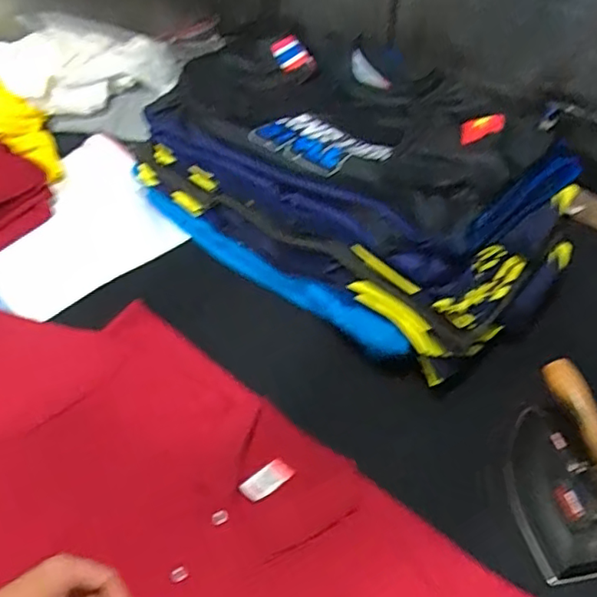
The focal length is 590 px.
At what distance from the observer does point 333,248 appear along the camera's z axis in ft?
2.539

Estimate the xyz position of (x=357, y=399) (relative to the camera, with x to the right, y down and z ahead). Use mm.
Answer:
(80, 135, 794)

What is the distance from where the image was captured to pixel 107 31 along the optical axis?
1.052m

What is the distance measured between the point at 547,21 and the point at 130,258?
1011 mm

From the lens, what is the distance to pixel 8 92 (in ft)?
3.269

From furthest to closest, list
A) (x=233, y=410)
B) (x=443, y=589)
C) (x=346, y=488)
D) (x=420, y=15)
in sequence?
(x=420, y=15)
(x=233, y=410)
(x=346, y=488)
(x=443, y=589)

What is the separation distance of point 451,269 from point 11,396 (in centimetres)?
58.0

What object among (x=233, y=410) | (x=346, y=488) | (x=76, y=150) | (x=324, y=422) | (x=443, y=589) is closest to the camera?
(x=443, y=589)

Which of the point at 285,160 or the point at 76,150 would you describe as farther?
the point at 76,150

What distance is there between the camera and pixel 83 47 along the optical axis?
102.7 cm

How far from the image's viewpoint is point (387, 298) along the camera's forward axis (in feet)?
2.416

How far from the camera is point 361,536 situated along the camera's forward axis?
0.628 meters

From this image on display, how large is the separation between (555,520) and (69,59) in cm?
100.3

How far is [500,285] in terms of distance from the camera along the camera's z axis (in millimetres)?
761

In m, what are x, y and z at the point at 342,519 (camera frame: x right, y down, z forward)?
(0.047, 0.238, 0.638)

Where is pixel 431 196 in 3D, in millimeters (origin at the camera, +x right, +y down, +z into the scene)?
(158, -120, 703)

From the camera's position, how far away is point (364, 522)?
0.634m

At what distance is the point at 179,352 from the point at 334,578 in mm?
327

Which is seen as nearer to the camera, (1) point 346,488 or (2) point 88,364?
(1) point 346,488

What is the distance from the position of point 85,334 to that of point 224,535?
1.114 feet

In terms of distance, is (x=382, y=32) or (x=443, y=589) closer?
(x=443, y=589)

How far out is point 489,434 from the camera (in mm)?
730

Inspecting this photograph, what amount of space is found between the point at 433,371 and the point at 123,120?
29.55 inches
